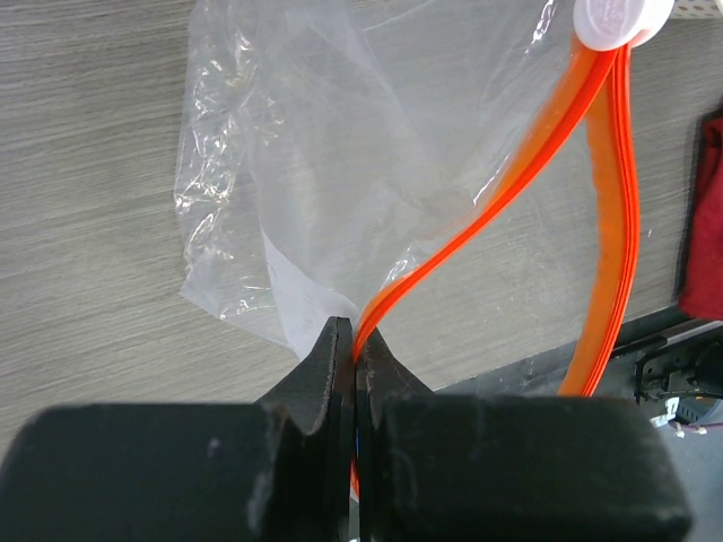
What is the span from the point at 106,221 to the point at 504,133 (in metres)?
0.30

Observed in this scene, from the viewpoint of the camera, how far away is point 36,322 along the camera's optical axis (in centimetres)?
29.5

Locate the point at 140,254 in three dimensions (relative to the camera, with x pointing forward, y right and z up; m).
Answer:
(0.301, -0.151, 0.013)

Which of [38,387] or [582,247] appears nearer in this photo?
[38,387]

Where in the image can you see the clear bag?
[339,169]

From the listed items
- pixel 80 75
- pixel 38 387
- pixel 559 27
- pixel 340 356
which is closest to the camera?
pixel 340 356

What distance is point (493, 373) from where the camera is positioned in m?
0.44

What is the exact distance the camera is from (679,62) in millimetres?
379

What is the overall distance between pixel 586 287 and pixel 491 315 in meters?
0.11

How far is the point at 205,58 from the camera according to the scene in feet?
0.90

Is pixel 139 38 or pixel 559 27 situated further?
pixel 559 27

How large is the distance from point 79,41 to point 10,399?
0.797ft

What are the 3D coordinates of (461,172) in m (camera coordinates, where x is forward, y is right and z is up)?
(0.351, 0.078, 0.080)

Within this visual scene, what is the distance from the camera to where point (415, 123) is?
32.7 cm

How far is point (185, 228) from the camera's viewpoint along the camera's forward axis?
0.996 feet

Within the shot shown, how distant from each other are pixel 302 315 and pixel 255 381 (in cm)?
6.8

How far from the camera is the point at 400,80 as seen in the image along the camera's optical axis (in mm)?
313

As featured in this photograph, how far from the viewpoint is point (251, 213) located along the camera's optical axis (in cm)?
31.3
